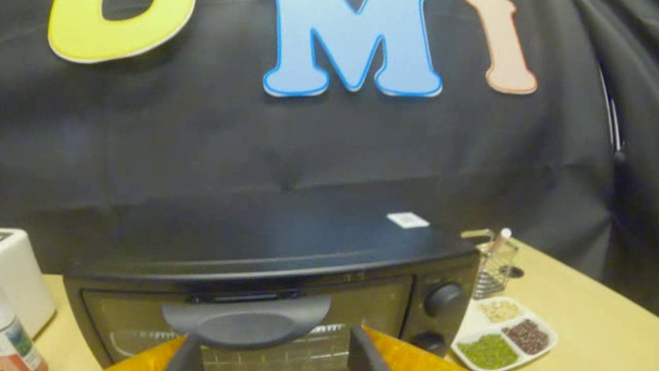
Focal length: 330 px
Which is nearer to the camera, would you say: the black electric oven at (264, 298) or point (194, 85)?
the black electric oven at (264, 298)
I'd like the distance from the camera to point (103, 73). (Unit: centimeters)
approximately 45.0 cm
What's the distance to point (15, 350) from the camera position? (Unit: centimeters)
approximately 17.1 cm
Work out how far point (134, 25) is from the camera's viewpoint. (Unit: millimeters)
approximately 449 mm
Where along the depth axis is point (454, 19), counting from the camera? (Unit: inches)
approximately 25.0 in
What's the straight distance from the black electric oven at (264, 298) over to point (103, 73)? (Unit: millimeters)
approximately 544 mm
